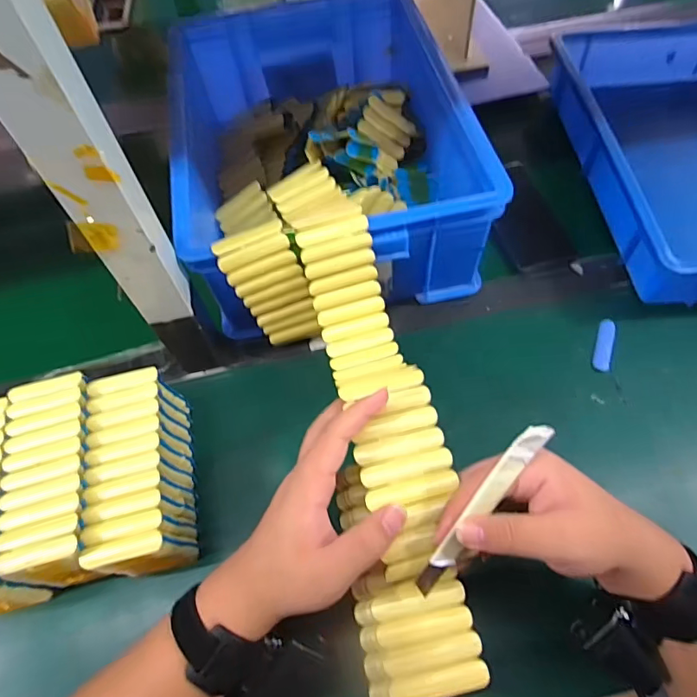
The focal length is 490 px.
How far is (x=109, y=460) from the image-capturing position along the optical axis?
0.40 meters

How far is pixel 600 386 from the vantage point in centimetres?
49.2

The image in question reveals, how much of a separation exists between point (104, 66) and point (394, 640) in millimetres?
1727

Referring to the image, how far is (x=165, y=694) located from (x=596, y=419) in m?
0.43

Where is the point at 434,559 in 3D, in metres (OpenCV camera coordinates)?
(0.053, 0.131, 0.302)

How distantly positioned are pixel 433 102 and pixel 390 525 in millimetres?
469

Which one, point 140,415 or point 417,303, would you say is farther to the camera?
point 417,303

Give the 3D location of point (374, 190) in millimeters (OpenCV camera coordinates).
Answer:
(24, -147, 453)

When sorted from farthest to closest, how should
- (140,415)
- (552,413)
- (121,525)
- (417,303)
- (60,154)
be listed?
(417,303) > (552,413) > (140,415) > (121,525) > (60,154)

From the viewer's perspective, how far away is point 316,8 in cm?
62.8

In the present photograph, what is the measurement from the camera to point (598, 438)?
1.558ft

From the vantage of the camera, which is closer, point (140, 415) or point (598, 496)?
point (598, 496)

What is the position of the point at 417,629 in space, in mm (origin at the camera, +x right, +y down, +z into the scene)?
(45, 185, 321)

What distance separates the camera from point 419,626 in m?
0.32

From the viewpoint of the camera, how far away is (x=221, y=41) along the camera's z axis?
63.5 centimetres

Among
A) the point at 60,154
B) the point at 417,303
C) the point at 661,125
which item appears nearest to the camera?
the point at 60,154

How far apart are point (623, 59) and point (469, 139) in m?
0.45

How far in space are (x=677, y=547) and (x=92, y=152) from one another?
441mm

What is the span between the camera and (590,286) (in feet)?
1.81

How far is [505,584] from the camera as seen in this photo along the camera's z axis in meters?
0.39

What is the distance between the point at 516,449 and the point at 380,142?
1.309ft

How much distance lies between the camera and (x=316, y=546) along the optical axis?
29.2 cm

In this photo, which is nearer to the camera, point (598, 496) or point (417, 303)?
point (598, 496)
